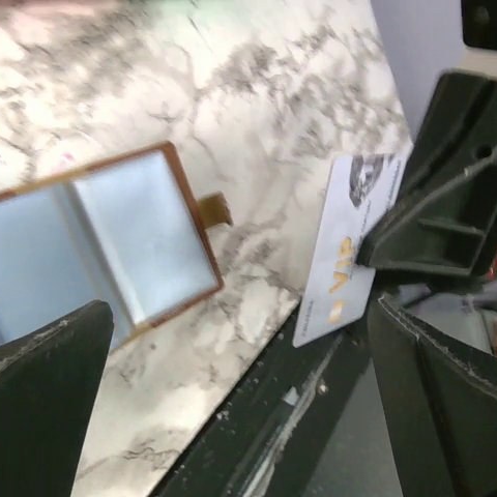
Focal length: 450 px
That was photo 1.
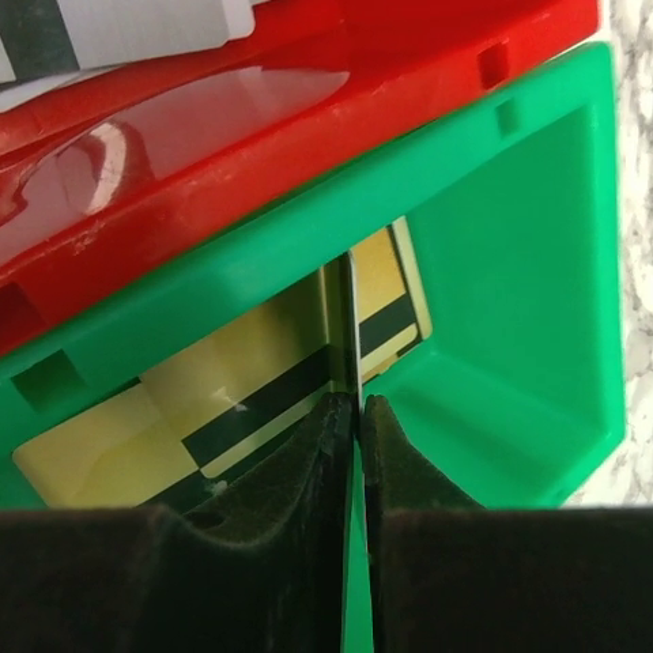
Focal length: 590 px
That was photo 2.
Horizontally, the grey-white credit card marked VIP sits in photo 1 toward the right.
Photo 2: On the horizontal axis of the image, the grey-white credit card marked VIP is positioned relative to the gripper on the left.
